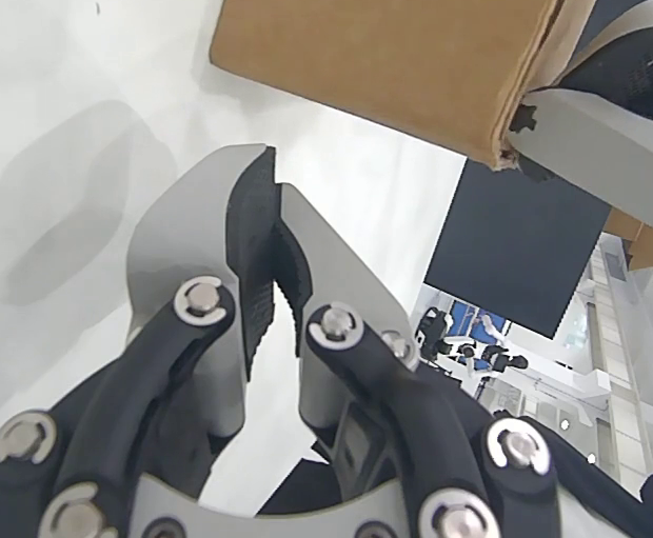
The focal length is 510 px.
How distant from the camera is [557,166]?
0.131 m

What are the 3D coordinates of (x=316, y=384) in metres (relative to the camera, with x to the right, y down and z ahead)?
(-0.002, 0.019, 0.085)

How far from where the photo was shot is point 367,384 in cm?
7.6

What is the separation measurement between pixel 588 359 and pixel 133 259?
7090 mm

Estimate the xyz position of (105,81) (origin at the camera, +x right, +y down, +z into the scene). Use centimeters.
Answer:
(-4.9, -4.1, 10.3)

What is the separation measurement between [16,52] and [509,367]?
709.8 centimetres

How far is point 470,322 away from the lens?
6.919 metres

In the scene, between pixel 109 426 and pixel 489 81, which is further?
pixel 489 81

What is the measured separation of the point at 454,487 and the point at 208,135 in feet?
0.368

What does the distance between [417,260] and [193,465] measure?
1.566 feet

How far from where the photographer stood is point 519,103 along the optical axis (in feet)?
0.405

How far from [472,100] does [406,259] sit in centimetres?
38.8

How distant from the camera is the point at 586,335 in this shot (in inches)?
258.28

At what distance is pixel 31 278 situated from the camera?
106 mm

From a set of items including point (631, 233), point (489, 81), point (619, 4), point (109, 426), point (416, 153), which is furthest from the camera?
point (631, 233)

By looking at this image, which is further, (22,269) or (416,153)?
(416,153)

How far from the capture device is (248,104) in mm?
155

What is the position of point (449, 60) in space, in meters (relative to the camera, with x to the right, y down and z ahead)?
(0.027, -0.045, 0.107)

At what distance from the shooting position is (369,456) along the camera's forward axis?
79 millimetres

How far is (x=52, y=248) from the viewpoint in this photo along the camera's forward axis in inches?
4.26

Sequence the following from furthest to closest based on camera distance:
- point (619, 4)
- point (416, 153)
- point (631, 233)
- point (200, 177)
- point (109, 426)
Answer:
point (631, 233), point (619, 4), point (416, 153), point (200, 177), point (109, 426)

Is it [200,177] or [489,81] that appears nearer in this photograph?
[200,177]
